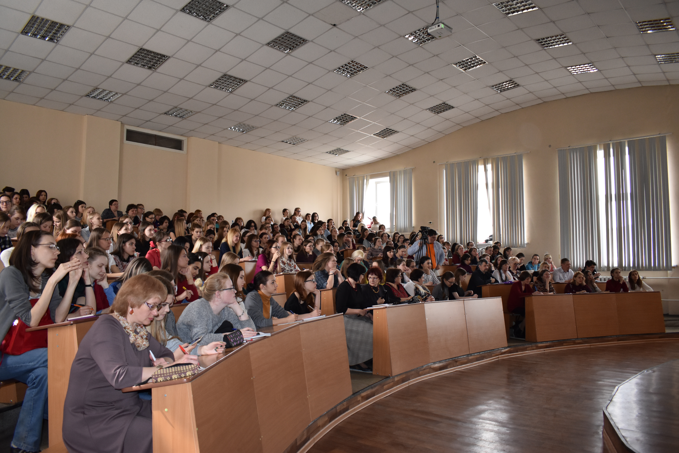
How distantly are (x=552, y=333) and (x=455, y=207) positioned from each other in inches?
248

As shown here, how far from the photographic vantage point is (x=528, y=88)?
10062 millimetres

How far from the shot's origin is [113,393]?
77.9 inches

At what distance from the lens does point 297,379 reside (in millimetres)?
3023

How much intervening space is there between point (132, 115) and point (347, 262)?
653 cm

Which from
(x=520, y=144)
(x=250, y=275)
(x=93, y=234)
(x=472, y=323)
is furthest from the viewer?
(x=520, y=144)

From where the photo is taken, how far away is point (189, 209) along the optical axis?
36.2 ft

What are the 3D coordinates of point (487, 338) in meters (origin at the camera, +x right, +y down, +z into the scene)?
(1.95, 1.48, 5.79)

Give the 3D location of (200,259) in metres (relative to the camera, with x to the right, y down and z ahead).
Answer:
(-1.48, 0.35, 4.65)

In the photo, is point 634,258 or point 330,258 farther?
point 634,258

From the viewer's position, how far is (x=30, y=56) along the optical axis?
273 inches

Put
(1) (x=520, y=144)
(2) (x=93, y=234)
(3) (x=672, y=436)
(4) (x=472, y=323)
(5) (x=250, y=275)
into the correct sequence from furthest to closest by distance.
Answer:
(1) (x=520, y=144) → (5) (x=250, y=275) → (4) (x=472, y=323) → (2) (x=93, y=234) → (3) (x=672, y=436)

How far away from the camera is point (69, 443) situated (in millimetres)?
1935

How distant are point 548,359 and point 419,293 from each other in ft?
6.01

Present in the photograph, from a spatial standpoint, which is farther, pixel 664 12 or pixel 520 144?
pixel 520 144

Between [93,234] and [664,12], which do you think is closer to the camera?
[93,234]

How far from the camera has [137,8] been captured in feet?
19.7

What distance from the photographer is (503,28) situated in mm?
7367

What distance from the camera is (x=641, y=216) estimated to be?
9656 millimetres

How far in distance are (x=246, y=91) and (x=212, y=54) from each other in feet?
4.96

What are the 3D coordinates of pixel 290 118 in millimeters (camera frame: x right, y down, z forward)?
(-1148, -2532, 10258)

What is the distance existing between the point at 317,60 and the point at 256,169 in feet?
17.3

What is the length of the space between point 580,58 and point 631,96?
7.79 feet
